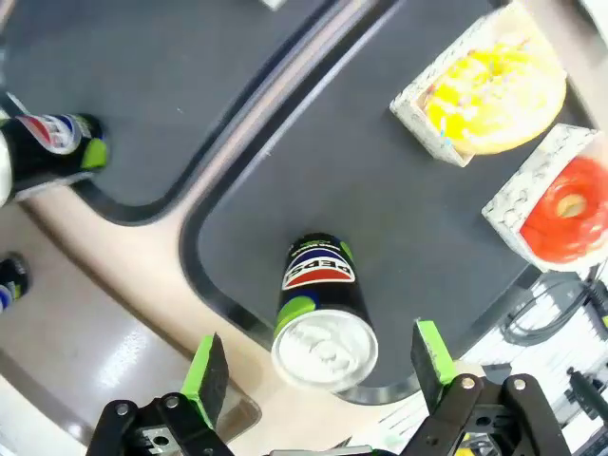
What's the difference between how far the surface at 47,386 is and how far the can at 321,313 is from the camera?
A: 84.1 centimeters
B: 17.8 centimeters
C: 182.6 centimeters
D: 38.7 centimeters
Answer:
B
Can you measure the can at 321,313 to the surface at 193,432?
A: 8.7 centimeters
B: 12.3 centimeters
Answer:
A
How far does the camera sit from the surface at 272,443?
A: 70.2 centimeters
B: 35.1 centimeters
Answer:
B
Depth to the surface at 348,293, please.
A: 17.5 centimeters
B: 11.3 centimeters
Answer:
A
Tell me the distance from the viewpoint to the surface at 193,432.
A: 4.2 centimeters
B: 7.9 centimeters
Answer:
B
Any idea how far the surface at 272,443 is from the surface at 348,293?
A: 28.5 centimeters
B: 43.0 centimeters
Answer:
A
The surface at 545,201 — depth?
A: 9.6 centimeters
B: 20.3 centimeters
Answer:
B
